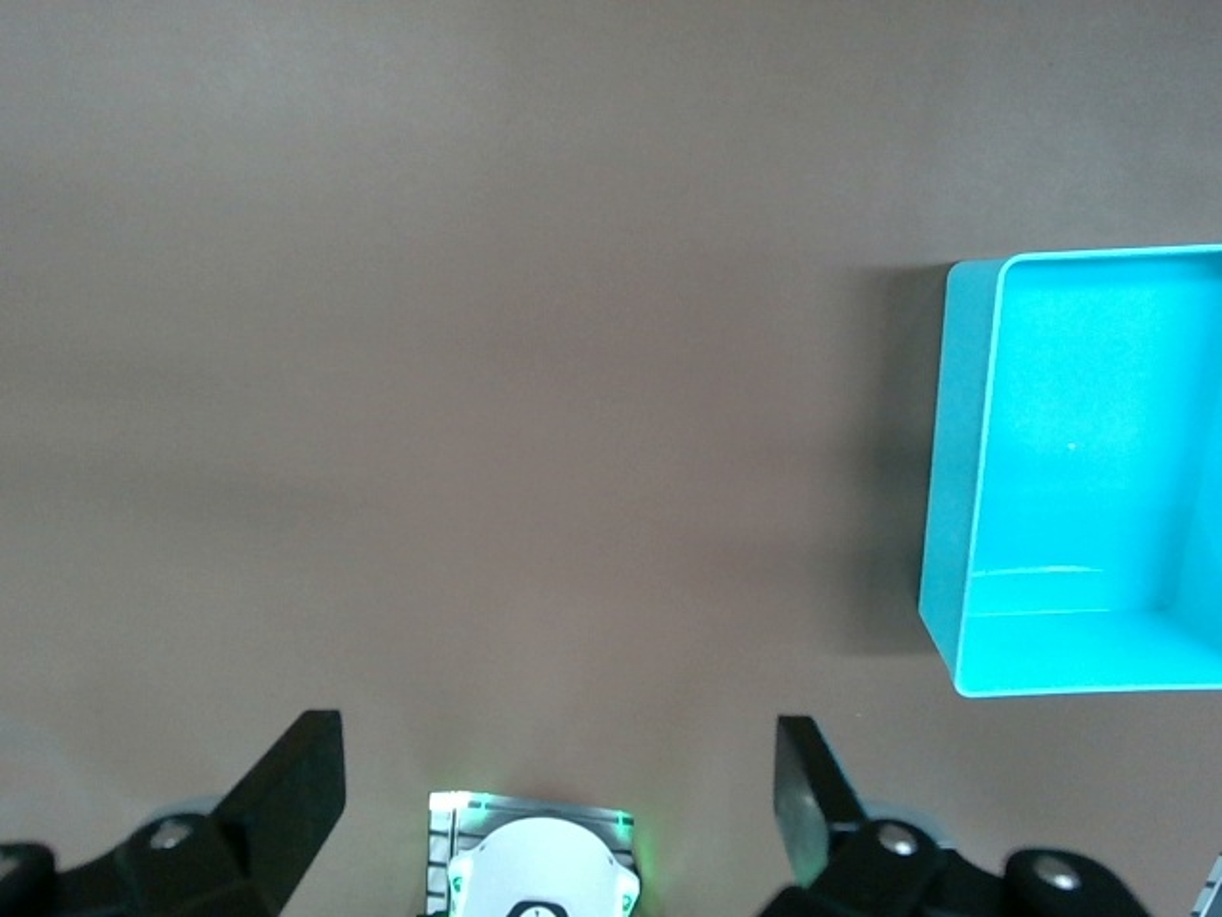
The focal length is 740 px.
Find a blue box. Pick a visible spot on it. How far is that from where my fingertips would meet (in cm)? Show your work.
Where the fingertips would meet: pixel (566, 730), depth ≈ 16.4 cm
Blue box: pixel (1072, 577), depth ≈ 62.6 cm
Forward = object depth − fingertip depth = 62.6 − 16.4 = 46.2 cm
Right of the fingertips ≈ 40.1 cm
Down from the fingertips ≈ 4.0 cm
Distance = √(forward² + right² + down²) = √(46.2² + 40.1² + 4.0²) = 61.3 cm
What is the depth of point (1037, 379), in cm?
57.6
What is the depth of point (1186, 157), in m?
0.528
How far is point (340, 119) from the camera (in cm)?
52.9
